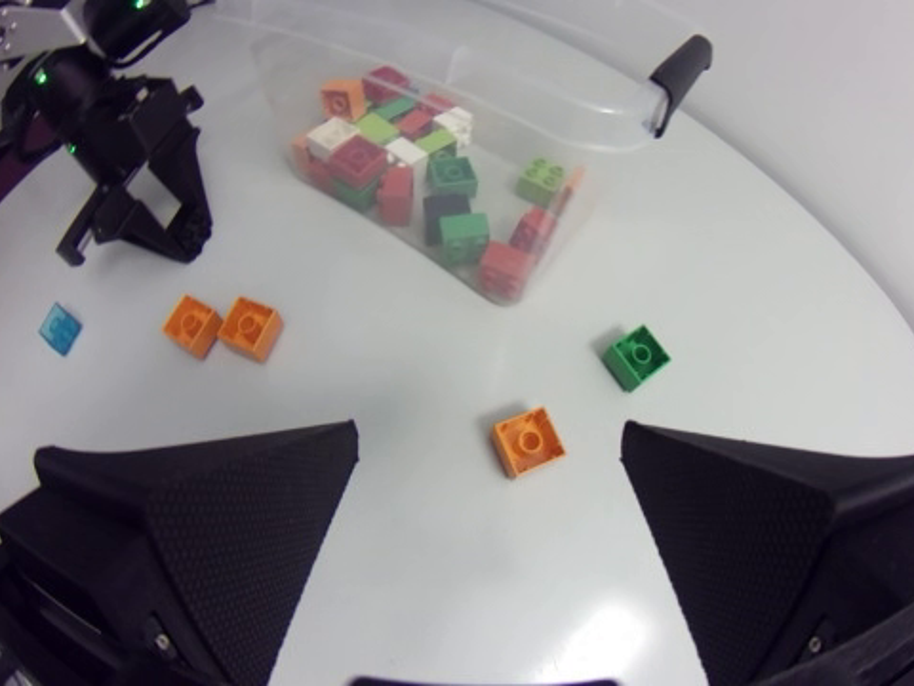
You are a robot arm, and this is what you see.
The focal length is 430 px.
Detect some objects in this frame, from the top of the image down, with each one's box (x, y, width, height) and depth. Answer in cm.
1. clear plastic container: [228, 0, 482, 305]; 17.6 cm
2. red toy brick: [364, 67, 45, 38]; 18.5 cm
3. orange toy brick: [320, 80, 46, 42]; 20.7 cm
4. green toy brick: [371, 97, 44, 27]; 19.5 cm
5. lime green toy brick: [354, 112, 46, 33]; 21.6 cm
6. white toy brick: [307, 118, 51, 42]; 25.0 cm
7. green toy brick: [415, 128, 42, 32]; 19.6 cm
8. red toy brick: [328, 135, 59, 54]; 25.4 cm
9. green toy brick: [427, 156, 51, 42]; 21.7 cm
10. lime green toy brick: [516, 158, 48, 50]; 17.8 cm
11. red toy brick: [377, 166, 36, 61]; 25.9 cm
12. green toy brick: [333, 177, 48, 35]; 29.8 cm
13. red toy brick: [510, 206, 46, 49]; 20.9 cm
14. green toy brick: [440, 213, 49, 52]; 25.6 cm
15. red toy brick: [480, 242, 55, 57]; 25.8 cm
16. orange toy brick: [164, 295, 59, 65]; 23.7 cm
17. orange toy brick: [217, 297, 65, 65]; 25.0 cm
18. green toy brick: [602, 326, 68, 67]; 26.8 cm
19. orange toy brick: [493, 408, 73, 70]; 24.1 cm

